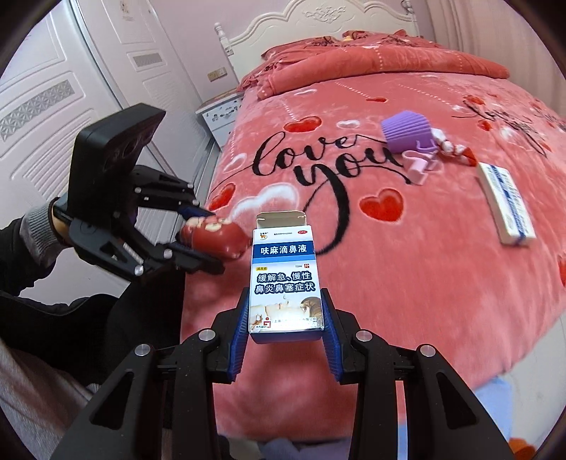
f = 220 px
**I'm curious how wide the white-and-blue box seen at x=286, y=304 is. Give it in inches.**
1.4 inches or so.

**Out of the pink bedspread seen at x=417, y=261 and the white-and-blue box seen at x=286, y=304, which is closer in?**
I'd say the white-and-blue box.

